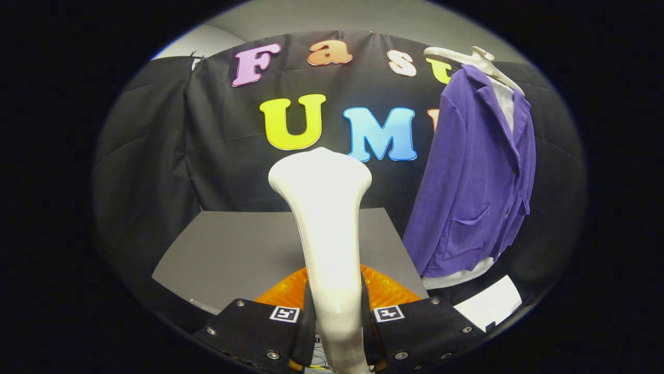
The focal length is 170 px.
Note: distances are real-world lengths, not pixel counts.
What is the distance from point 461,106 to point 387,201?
73.0 cm

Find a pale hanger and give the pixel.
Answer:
(474, 59)

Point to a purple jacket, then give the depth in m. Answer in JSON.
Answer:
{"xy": [474, 182], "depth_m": 0.254}

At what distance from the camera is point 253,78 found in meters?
0.56

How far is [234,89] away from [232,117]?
0.17 metres

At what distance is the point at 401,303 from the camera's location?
0.07 metres

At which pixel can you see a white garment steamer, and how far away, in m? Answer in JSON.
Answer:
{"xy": [323, 223], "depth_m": 0.117}

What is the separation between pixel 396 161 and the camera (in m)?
0.81

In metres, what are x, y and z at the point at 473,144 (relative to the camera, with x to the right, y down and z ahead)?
(0.254, -0.104, 0.225)

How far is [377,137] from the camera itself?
759 millimetres

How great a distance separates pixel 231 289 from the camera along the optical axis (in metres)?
0.20

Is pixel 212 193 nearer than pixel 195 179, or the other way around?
pixel 195 179

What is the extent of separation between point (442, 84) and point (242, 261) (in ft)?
4.14

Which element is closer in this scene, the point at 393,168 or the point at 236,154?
the point at 236,154

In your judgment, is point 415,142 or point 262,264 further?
point 415,142

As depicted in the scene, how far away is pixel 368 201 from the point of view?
88.7 cm

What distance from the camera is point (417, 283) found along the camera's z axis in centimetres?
21.8

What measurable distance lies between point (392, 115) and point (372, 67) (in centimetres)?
31.8

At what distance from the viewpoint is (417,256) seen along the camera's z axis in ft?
1.25

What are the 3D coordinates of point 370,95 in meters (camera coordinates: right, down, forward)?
(0.166, -0.540, 0.674)
